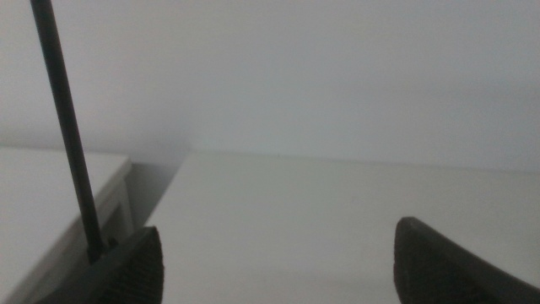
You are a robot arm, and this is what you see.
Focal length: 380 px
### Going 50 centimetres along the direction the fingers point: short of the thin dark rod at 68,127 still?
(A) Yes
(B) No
(B) No

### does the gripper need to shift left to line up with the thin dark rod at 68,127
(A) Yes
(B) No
(A) Yes

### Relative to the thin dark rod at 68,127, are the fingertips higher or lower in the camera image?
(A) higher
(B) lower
(B) lower

